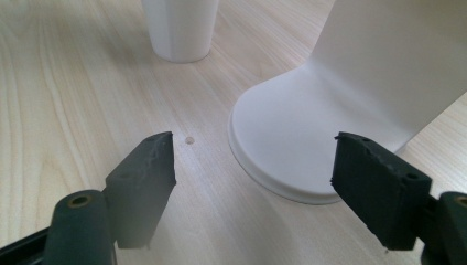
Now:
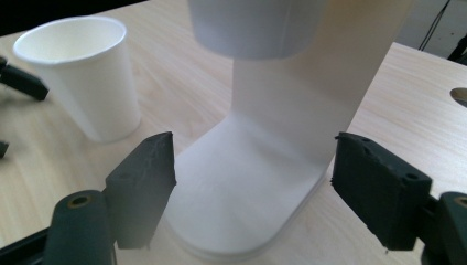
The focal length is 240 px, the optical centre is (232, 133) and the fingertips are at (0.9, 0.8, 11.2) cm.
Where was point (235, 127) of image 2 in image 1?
[312, 76]
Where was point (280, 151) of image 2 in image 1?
[361, 108]
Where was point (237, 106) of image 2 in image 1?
[320, 55]
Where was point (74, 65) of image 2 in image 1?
out of view
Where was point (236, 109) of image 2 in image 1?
[318, 57]
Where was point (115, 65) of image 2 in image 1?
out of view
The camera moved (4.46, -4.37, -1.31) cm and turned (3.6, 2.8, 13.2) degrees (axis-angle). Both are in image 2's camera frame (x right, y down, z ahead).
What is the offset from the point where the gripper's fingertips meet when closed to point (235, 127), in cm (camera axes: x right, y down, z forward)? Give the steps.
Same point in image 1: (312, 76)
Lens distortion: small
With the camera's turn undone = (312, 76) rotated by (-3.6, -2.8, -13.2) degrees = (285, 77)
Parallax in x = 285 - 235 = 50 px
Pixels from centre = 285 - 232 = 53 px
Depth = (focal length * move right - pixels from centre * move ahead) / parallax = (240 * 4.46 - 53 * (-1.31)) / 50 = (1070.4 - (-69.43)) / 50 = 1139.83 / 50 = 22.8 cm
Right of the camera = (x - centre x) * depth / focal length = (235 - 232) * 22.8 / 240 = 0.3 cm
Down from the camera = (y - centre y) * depth / focal length = (127 - 133) * 22.8 / 240 = -0.6 cm
From the fingertips = (right, down, depth) - fingertips = (0.3, -0.6, 22.8) - (0.9, 0.8, 11.2) = (-0.6, -1.4, 11.6) cm
Between the fingers? no
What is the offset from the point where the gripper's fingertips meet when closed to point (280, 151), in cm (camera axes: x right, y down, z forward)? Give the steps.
Same point in image 1: (361, 108)
Lens distortion: small
With the camera's turn undone = (361, 108) rotated by (-3.6, -2.8, -13.2) degrees = (338, 97)
Parallax in x = 338 - 280 = 58 px
Pixels from centre = 338 - 232 = 106 px
Depth = (focal length * move right - pixels from centre * move ahead) / parallax = (240 * 4.46 - 106 * (-1.31)) / 58 = (1070.4 - (-138.86)) / 58 = 1209.26 / 58 = 20.8 cm
Right of the camera = (x - centre x) * depth / focal length = (280 - 232) * 20.8 / 240 = 4.2 cm
Down from the camera = (y - centre y) * depth / focal length = (151 - 133) * 20.8 / 240 = 1.6 cm
From the fingertips = (right, down, depth) - fingertips = (4.2, 1.6, 20.8) - (0.9, 0.8, 11.2) = (3.3, 0.8, 9.6) cm
Between the fingers? no
